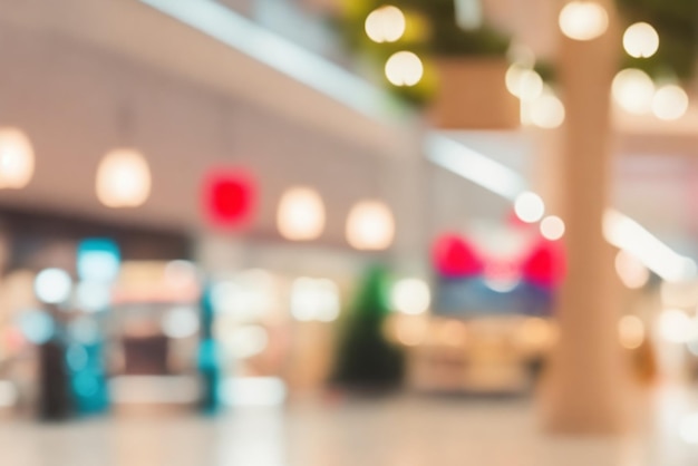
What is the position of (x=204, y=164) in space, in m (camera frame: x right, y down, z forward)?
(-1.32, -0.63, 16.59)

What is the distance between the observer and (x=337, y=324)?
2112cm

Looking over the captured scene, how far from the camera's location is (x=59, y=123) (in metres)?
13.8

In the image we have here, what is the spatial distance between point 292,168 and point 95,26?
5618 mm

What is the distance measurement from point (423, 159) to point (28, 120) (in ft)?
37.3

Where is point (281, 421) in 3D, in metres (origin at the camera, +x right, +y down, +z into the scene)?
(-0.51, 1.42, 13.71)

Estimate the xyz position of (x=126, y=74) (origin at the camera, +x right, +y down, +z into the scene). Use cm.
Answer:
(-184, -131, 1502)

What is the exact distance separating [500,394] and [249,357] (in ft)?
9.28

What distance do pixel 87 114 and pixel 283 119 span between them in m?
4.76

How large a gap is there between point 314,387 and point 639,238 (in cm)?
901

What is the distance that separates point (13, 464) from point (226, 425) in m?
4.78

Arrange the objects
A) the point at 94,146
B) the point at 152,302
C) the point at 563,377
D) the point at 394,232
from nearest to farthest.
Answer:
the point at 563,377, the point at 94,146, the point at 152,302, the point at 394,232

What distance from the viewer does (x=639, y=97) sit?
64.0ft

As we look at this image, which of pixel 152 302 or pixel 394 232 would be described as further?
pixel 394 232

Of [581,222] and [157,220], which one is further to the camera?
[157,220]

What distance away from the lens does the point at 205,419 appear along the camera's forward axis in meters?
14.3

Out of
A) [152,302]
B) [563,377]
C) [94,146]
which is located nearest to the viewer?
[563,377]

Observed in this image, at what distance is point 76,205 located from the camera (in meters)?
14.4

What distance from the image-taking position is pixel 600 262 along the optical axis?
11.5 m

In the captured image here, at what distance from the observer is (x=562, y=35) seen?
12064 millimetres

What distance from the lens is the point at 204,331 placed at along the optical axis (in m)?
16.1

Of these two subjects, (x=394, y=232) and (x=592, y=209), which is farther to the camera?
(x=394, y=232)

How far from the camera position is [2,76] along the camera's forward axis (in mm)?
12837
